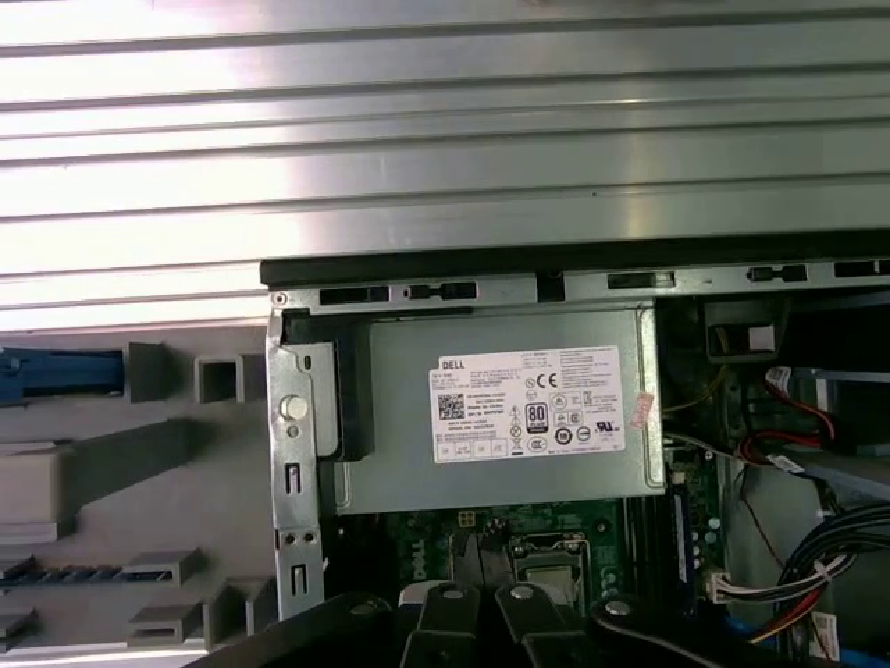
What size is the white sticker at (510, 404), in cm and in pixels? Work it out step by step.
Real size ≈ 7.6 cm
Opposite edges: (432, 410), (621, 397)
Size in pixels = √((621 − 432)² + (410 − 397)²) = 189 px
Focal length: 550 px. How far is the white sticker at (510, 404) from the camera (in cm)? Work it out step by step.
Distance from the camera = focal length × real size ÷ size in pixels = 550 × 7.6 ÷ 189 = 22.1 cm
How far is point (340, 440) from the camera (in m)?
0.210
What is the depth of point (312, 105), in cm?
38.3
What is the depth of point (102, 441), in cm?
27.4
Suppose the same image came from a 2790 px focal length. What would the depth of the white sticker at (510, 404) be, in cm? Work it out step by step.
Distance from the camera = focal length × real size ÷ size in pixels = 2790 × 7.6 ÷ 189 = 112.2 cm
